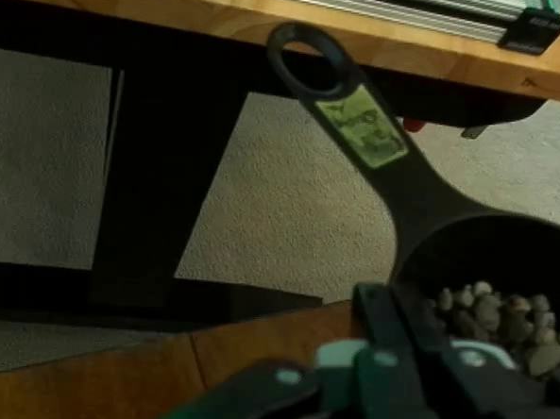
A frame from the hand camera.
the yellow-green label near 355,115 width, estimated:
1.3 centimeters
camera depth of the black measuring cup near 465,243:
18.2 centimeters
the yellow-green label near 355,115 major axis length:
2.2 centimeters
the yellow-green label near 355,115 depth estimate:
18.6 centimeters
